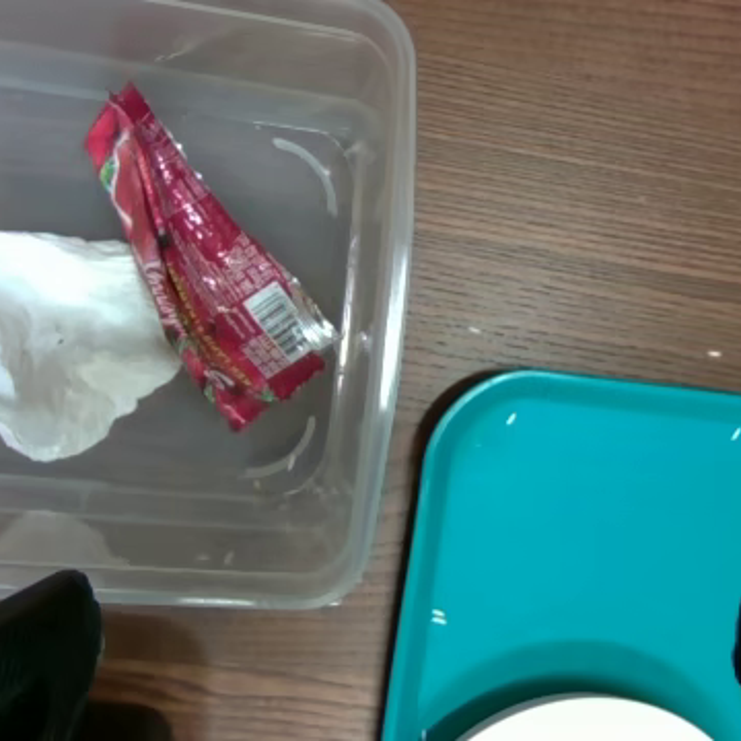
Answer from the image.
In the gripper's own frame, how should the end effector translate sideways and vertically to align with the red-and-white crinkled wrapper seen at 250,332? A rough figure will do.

The gripper should go 7 cm to the left and 4 cm down.

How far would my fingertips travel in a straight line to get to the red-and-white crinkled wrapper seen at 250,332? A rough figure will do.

The gap is 20 cm.

